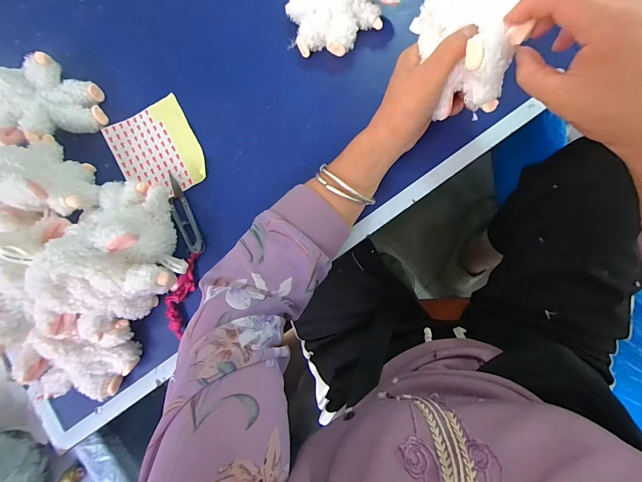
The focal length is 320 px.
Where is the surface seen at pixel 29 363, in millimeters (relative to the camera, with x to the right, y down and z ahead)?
(-303, 128, 337)

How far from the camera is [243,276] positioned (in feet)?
0.984

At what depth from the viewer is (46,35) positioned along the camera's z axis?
43.5cm

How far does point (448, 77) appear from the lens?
0.969 ft

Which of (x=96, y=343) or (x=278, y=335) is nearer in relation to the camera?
(x=278, y=335)

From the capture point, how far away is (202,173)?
15.67 inches

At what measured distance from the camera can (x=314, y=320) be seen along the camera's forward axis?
0.546 m

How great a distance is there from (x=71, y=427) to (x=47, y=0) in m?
0.543

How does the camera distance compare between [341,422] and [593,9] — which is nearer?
[593,9]

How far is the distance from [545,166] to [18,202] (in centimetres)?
66.3

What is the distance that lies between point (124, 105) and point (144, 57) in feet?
0.223

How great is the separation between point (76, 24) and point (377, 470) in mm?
611

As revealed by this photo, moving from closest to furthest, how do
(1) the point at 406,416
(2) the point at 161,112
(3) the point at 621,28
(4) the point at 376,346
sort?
1. (3) the point at 621,28
2. (1) the point at 406,416
3. (2) the point at 161,112
4. (4) the point at 376,346

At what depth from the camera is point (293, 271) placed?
1.029 feet

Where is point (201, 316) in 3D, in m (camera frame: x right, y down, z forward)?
(-0.104, 0.065, 0.281)

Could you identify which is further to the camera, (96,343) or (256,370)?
(96,343)

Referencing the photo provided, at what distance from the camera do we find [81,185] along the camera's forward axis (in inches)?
14.78

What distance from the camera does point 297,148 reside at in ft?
1.277

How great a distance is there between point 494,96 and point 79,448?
58.5cm

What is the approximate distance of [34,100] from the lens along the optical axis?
0.384m

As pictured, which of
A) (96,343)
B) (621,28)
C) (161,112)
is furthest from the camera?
(161,112)

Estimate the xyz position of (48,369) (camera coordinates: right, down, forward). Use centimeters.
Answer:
(-29.0, 13.7, 34.6)

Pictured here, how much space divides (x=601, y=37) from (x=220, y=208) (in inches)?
14.40
